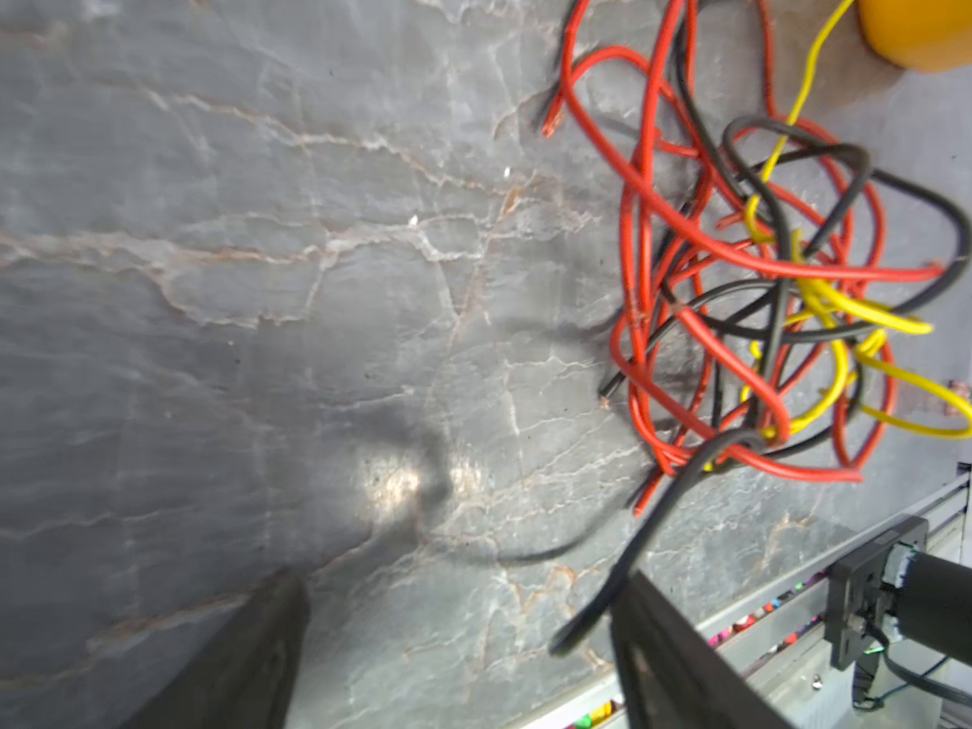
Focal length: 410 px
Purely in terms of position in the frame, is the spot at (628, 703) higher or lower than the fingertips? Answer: lower
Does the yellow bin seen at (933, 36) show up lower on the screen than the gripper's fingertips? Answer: no
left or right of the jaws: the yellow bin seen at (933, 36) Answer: right
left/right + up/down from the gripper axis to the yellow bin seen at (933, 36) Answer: 260 mm right and 133 mm up
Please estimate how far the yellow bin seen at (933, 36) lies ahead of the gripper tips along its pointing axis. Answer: around 201 mm
